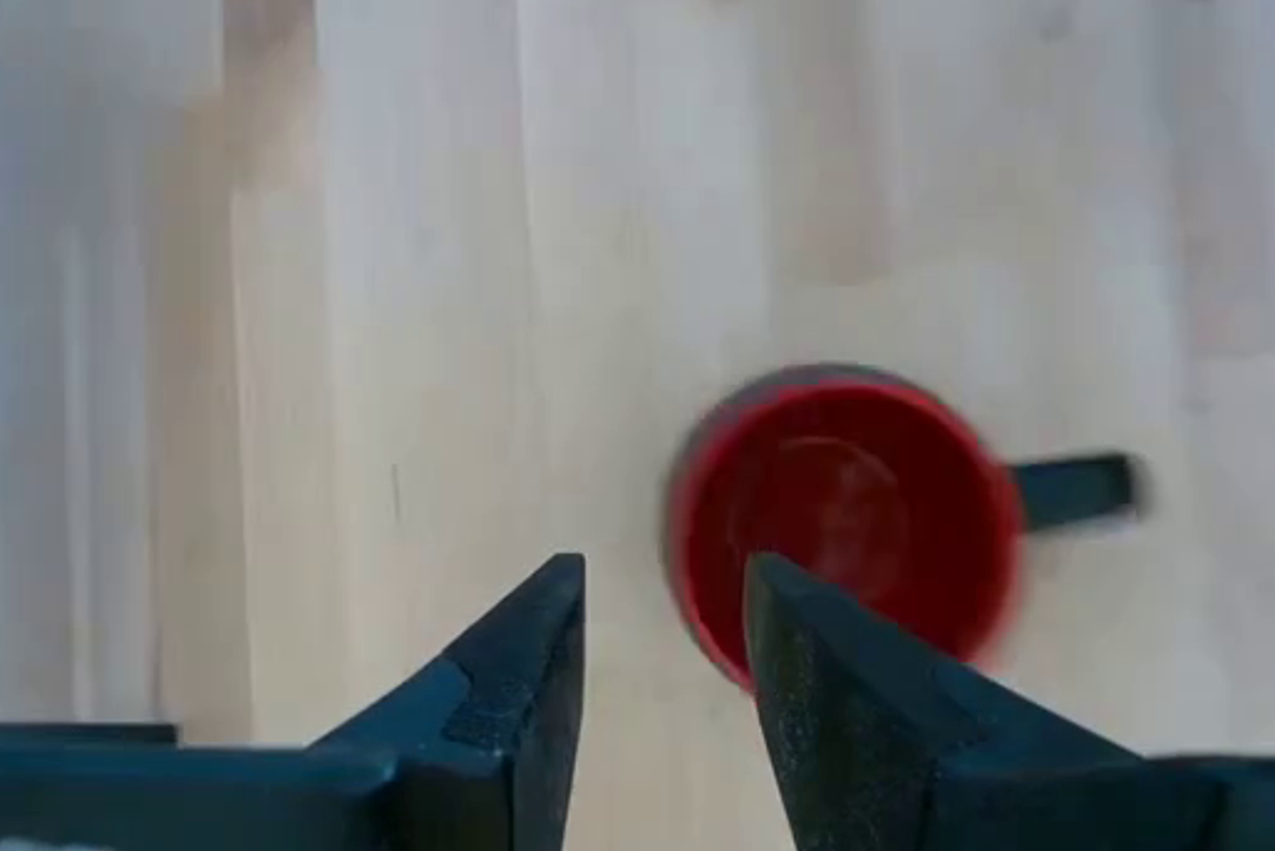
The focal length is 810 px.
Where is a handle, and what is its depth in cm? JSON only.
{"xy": [1080, 487], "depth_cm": 28.5}
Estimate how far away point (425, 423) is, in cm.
34.1
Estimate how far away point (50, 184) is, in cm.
38.9
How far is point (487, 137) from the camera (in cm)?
34.1
